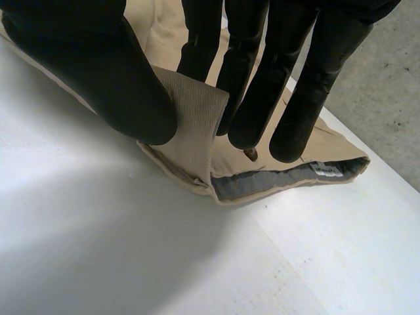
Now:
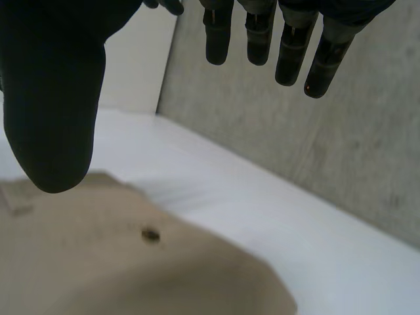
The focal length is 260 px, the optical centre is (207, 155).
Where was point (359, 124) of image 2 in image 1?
[413, 85]
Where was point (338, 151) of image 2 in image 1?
[381, 111]
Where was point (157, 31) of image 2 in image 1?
out of view
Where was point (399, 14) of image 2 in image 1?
out of view
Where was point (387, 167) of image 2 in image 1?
out of view
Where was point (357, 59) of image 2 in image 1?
out of view
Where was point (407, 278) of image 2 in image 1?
out of view
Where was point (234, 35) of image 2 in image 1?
out of view
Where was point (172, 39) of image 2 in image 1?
out of view
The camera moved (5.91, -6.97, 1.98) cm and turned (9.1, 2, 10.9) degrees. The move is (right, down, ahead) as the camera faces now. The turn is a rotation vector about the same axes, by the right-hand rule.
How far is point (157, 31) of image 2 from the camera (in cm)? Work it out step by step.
Match in image 1: out of view, so can't triangulate
Estimated depth ≈ 86.7 cm
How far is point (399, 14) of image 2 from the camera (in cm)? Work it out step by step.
Match in image 1: out of view, so can't triangulate
Estimated depth ≈ 49.8 cm
